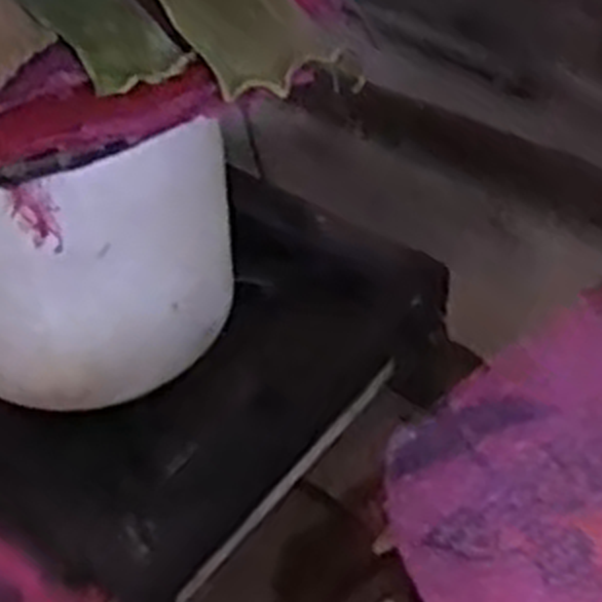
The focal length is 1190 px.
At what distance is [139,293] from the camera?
2.321 feet

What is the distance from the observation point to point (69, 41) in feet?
1.796

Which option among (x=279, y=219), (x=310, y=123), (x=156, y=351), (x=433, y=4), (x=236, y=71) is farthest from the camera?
(x=310, y=123)

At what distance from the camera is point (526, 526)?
605 mm

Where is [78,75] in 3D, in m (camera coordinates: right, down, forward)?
(-0.103, -0.105, 0.544)

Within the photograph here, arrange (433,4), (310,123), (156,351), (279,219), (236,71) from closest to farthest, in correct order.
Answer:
(236,71), (156,351), (279,219), (433,4), (310,123)

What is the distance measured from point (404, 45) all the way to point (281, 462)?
1.641ft

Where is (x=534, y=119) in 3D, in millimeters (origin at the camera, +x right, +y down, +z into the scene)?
(208, -161, 1051)

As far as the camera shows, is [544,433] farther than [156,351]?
No

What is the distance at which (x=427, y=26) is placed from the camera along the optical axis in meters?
1.080

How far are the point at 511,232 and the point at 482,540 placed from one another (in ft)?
1.804

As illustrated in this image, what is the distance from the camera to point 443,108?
109.9 centimetres

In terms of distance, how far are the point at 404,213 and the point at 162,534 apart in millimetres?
565

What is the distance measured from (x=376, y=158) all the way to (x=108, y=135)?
0.678 m

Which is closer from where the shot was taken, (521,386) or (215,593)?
(521,386)

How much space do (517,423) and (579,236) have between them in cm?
45.2

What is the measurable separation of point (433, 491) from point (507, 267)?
53.7 centimetres

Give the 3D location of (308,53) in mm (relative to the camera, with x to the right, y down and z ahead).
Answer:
(4, -110, 524)

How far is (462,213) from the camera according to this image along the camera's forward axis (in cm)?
113.8

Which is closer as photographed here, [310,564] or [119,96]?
[119,96]

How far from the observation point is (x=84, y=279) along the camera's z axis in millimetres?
666

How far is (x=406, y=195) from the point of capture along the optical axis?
1169 mm

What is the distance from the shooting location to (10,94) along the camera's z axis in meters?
0.536
